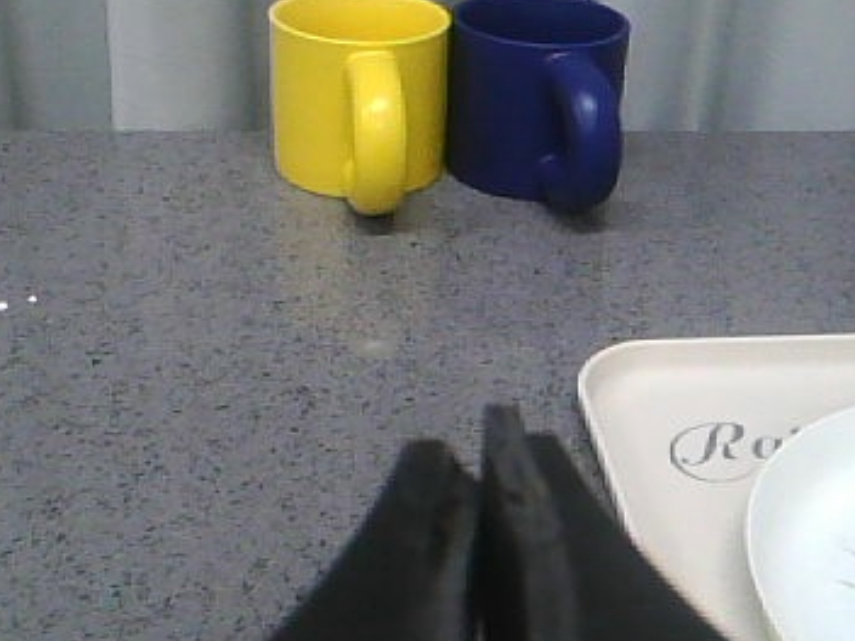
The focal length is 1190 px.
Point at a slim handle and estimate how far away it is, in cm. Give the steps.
Pixel: (579, 176)
Edges: (580, 57), (580, 210)
Span in pixels = 210 - 57 = 153 px
Actual span ≈ 7.1 cm
Distance = focal length * actual span / span in pixels = 1190 * 7.1 / 153 = 55.2 cm
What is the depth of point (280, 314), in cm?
48.3
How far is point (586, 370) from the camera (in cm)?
43.5
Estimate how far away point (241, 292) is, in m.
0.497
